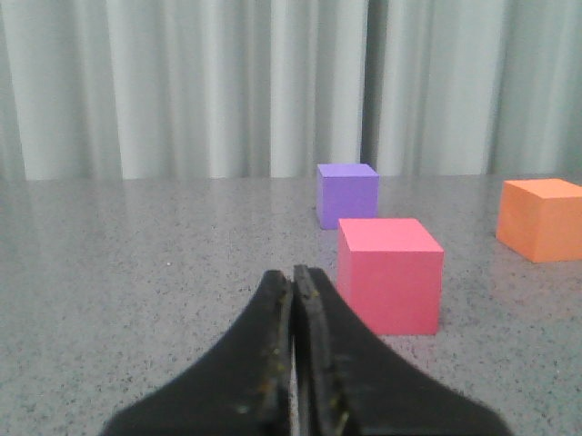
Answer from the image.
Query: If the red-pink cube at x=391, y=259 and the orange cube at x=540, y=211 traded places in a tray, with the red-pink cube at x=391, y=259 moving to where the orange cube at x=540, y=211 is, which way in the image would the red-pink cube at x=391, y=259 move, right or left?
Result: right
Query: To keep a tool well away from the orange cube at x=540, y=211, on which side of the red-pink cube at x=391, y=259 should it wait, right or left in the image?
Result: left
